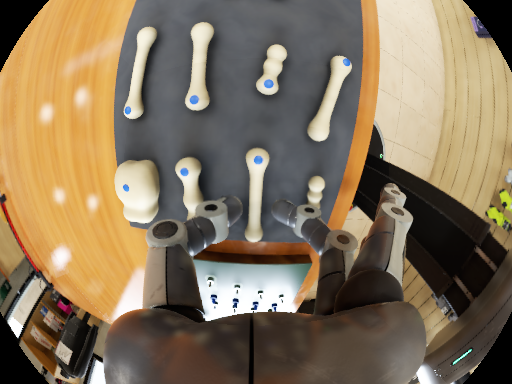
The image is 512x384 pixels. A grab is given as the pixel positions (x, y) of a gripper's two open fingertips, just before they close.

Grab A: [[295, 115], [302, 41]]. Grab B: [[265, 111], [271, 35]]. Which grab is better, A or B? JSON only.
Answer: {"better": "B", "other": "misses"}

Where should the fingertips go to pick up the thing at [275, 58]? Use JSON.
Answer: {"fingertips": [[250, 66], [291, 76]]}

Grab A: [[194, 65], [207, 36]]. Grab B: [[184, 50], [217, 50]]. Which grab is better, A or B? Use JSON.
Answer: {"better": "B", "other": "too_narrow"}

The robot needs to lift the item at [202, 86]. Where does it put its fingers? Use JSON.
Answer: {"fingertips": [[183, 68], [219, 64]]}

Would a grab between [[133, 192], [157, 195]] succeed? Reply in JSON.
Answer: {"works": false, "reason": "too_narrow"}

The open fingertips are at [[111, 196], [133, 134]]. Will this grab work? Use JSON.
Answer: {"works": false, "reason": "slips"}

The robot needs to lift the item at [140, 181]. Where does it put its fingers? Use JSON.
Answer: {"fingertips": [[122, 156], [166, 214]]}

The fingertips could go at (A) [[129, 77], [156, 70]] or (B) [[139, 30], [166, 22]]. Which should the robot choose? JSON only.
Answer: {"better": "A", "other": "slips"}

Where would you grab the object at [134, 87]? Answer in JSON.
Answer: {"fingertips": [[129, 74], [155, 70]]}

